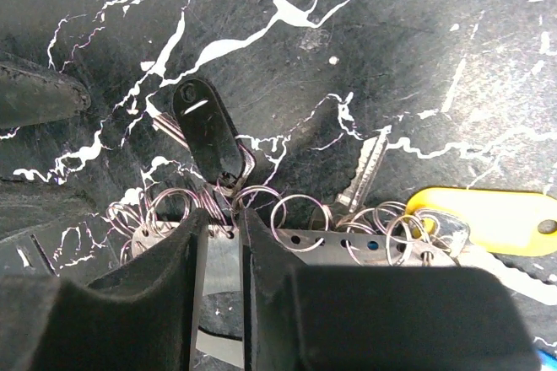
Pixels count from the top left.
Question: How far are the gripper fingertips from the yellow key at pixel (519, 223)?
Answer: approx 10.5 cm

